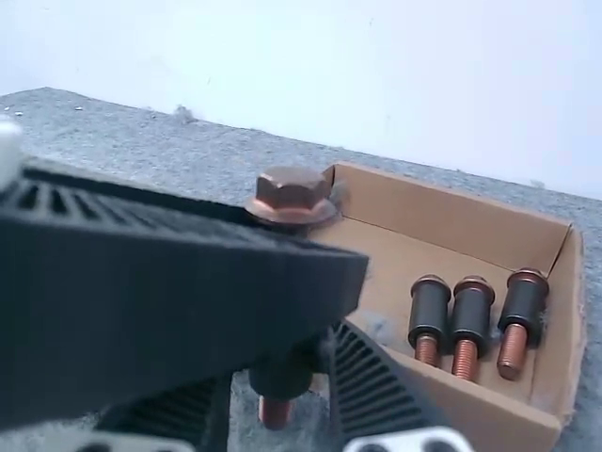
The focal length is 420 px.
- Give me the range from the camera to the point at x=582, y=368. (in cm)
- 20.1 cm
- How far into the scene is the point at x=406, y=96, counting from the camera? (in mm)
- 387 mm
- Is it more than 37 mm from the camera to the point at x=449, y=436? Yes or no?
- yes
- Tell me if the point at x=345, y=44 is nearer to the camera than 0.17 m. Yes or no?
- no
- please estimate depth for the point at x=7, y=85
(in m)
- 0.630 m
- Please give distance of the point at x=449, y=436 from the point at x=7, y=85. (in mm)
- 771 mm
